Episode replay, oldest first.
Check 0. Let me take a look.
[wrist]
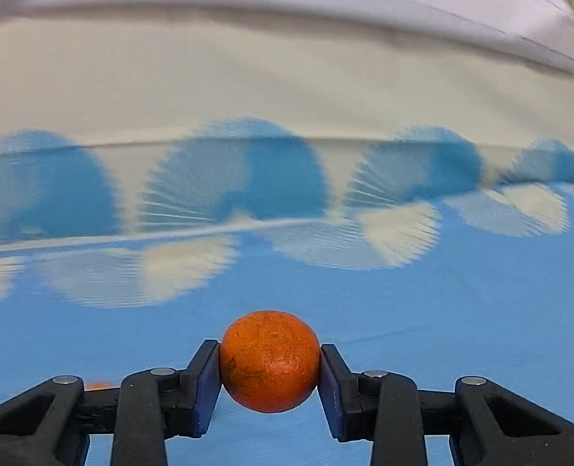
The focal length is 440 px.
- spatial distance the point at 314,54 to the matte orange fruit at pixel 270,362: 56.2 cm
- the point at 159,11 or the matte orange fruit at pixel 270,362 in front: the matte orange fruit at pixel 270,362
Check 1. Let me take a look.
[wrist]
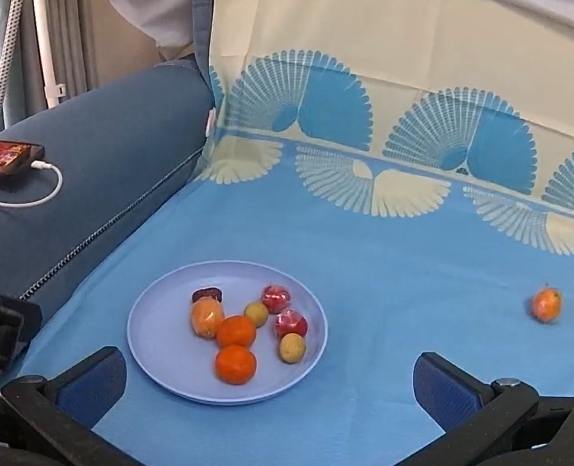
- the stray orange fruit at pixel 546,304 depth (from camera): 46.5 cm
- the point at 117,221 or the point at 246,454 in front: the point at 246,454
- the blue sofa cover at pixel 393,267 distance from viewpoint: 56.1 cm
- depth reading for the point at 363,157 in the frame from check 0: 65.5 cm
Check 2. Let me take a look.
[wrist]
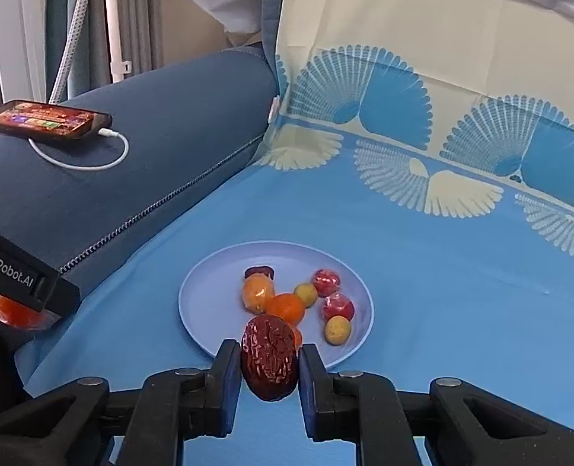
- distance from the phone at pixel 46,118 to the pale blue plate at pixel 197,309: 28.0 cm
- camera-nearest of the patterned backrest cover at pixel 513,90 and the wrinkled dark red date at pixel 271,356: the wrinkled dark red date
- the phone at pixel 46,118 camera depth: 44.5 cm
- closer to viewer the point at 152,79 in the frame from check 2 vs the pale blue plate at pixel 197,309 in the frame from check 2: the pale blue plate at pixel 197,309 in the frame from check 2
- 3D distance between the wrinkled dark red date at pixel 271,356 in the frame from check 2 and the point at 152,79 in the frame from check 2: 59.9 cm
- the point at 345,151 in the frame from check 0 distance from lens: 64.5 cm
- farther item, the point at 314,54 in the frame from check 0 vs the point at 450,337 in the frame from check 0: the point at 314,54 in the frame from check 0
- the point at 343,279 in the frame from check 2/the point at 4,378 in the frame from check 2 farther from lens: the point at 343,279 in the frame from check 2
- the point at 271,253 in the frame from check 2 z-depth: 52.6 cm
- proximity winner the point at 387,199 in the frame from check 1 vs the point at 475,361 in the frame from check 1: the point at 475,361 in the frame from check 1
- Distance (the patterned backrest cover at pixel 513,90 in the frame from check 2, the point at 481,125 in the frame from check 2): 8.5 cm
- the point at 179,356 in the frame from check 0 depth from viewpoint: 40.4 cm
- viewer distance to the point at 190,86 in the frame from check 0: 56.1 cm
